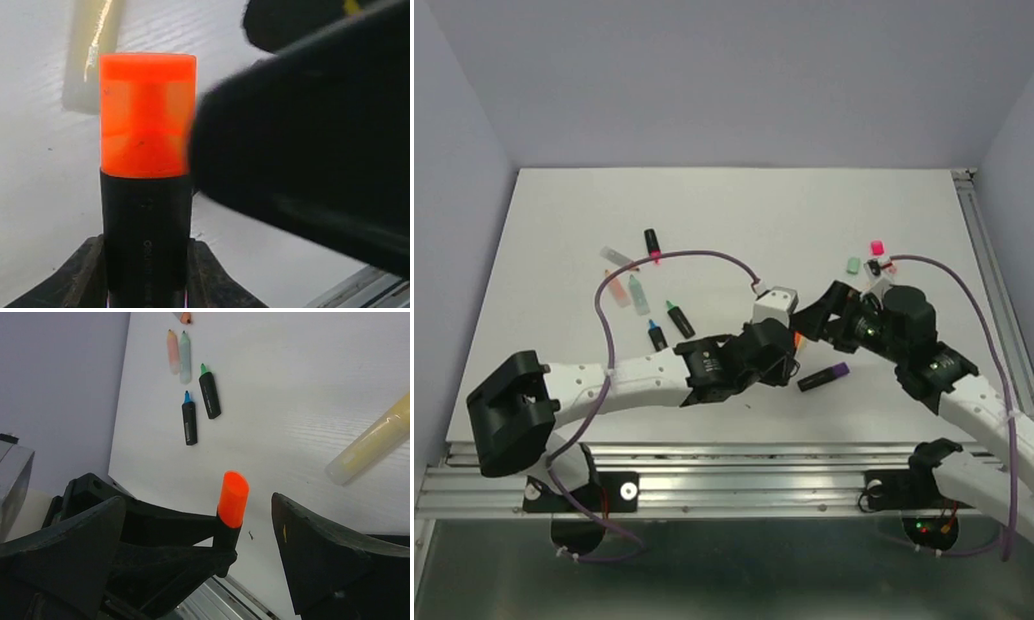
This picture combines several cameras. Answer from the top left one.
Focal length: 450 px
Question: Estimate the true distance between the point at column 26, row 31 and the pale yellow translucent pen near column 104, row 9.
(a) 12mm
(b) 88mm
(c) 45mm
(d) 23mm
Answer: c

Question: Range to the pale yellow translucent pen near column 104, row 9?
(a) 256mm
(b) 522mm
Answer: a

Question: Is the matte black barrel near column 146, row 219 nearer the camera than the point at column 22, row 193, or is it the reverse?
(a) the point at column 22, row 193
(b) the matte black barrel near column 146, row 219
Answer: b

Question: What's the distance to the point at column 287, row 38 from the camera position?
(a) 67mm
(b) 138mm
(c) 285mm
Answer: b

